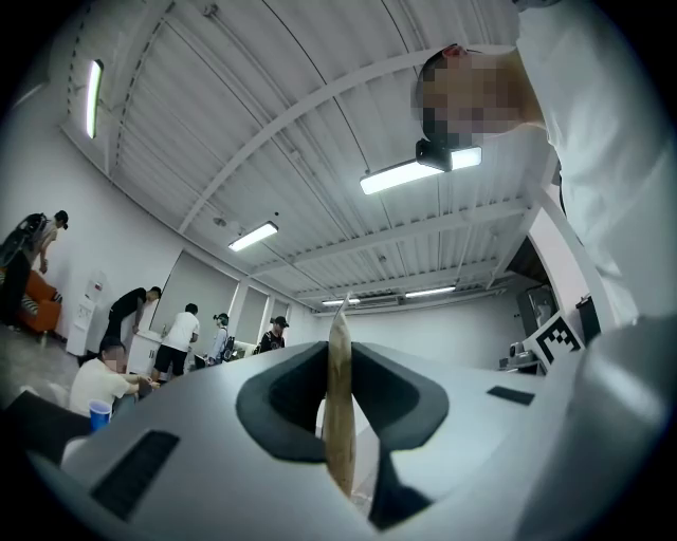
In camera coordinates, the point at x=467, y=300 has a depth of 12.1 feet.
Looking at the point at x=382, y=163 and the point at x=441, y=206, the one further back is the point at x=441, y=206.
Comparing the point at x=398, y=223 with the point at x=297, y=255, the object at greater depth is the point at x=297, y=255.
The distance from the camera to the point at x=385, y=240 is 7.4 feet.
